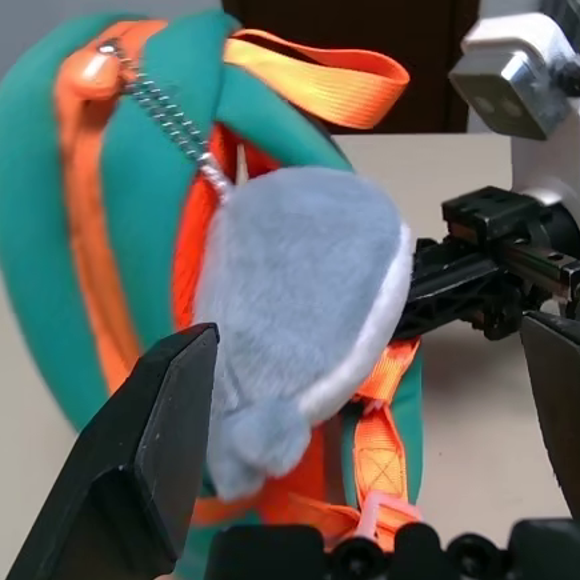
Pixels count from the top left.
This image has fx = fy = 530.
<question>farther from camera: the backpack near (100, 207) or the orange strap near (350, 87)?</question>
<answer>the orange strap</answer>
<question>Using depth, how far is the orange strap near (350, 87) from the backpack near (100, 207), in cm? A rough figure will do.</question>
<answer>~10 cm</answer>
